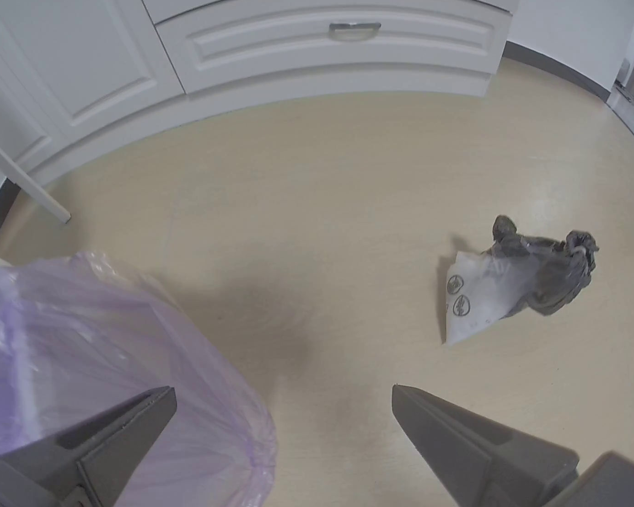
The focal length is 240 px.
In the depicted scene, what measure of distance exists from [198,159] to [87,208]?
1.051 feet

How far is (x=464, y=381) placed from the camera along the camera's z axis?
0.243 meters

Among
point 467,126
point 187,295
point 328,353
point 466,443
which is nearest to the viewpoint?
point 466,443

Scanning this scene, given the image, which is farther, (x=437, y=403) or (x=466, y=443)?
(x=437, y=403)

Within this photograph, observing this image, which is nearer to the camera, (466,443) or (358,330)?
(466,443)

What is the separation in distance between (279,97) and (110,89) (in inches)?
16.76

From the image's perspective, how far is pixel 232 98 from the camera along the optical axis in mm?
511

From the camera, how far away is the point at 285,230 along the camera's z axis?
350mm

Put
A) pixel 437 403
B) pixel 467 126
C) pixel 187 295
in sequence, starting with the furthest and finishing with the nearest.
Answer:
pixel 467 126
pixel 187 295
pixel 437 403

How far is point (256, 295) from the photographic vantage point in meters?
0.303

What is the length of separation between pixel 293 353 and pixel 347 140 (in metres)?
0.395

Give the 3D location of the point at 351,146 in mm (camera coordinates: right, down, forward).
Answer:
(69, -203, 440)

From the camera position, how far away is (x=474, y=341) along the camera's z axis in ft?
0.872

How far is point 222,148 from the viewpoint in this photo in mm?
462

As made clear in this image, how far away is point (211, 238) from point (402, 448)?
384 millimetres

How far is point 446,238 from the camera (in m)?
0.337

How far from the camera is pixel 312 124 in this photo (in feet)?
1.583

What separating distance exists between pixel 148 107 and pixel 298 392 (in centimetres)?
70.7

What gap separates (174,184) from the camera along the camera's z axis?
41.9cm

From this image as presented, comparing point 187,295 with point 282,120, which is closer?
point 187,295

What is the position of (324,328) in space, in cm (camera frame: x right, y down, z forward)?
(1.1, 9.0, 28.1)

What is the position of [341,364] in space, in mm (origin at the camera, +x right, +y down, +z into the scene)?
(32, 127, 260)

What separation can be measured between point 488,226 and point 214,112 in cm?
65.1
